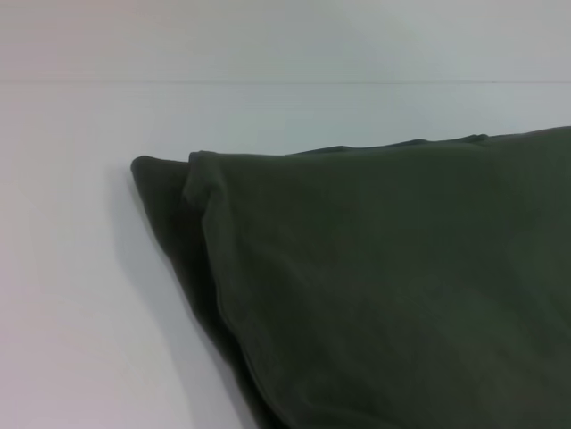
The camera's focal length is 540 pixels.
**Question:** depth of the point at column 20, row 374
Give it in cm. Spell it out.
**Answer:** Twenty centimetres

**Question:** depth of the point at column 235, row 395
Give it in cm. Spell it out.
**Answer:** Twenty-one centimetres

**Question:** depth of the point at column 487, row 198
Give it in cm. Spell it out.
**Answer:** Thirty-five centimetres

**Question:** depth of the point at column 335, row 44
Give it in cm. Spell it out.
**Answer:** Forty-seven centimetres

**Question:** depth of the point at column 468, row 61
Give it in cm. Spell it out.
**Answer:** Fifty-three centimetres

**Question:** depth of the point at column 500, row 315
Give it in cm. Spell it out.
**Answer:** Twenty-eight centimetres

